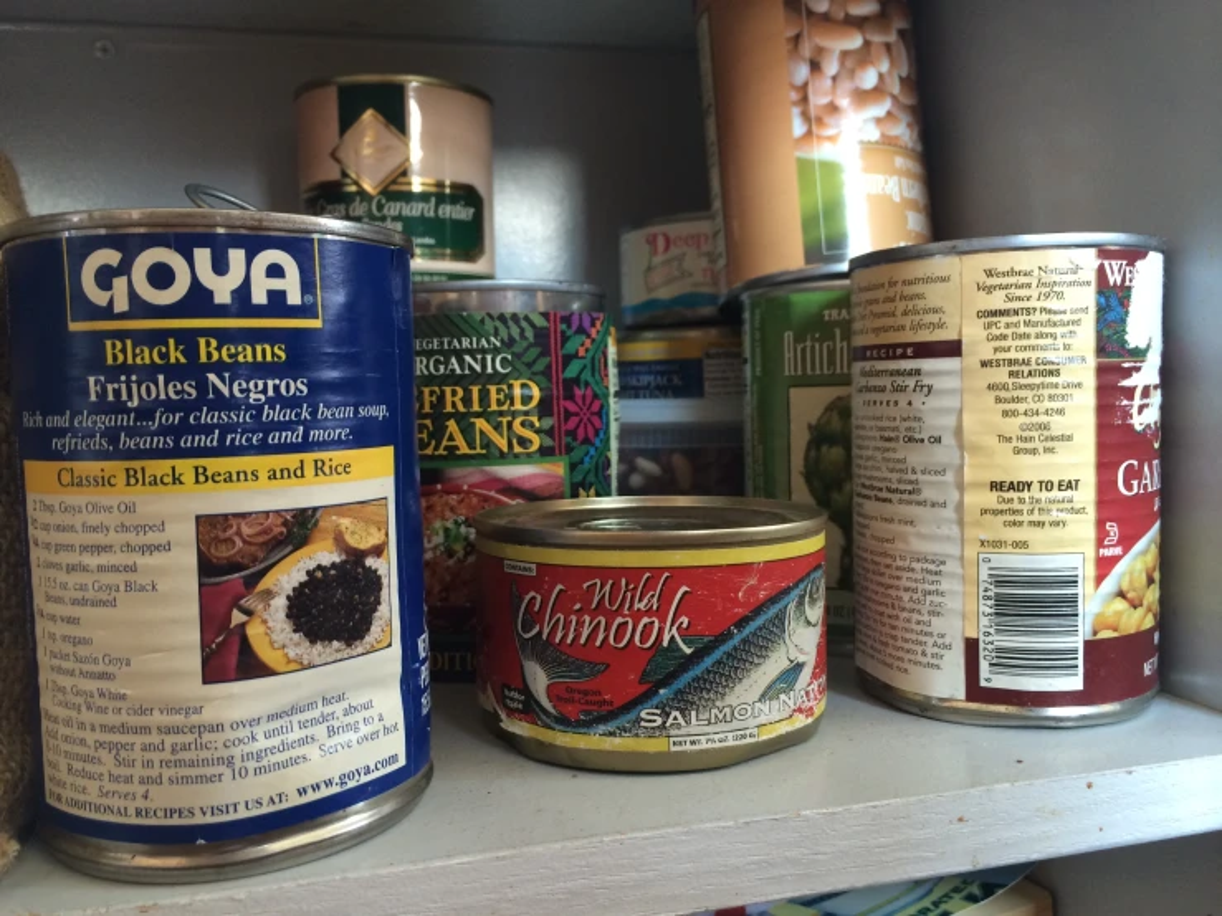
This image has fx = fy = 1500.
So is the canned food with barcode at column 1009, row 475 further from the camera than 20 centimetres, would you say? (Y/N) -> Y
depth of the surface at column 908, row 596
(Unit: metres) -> 0.365
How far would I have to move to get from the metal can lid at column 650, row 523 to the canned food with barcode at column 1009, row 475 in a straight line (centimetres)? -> 9.0
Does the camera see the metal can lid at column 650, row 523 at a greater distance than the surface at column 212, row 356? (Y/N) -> Y
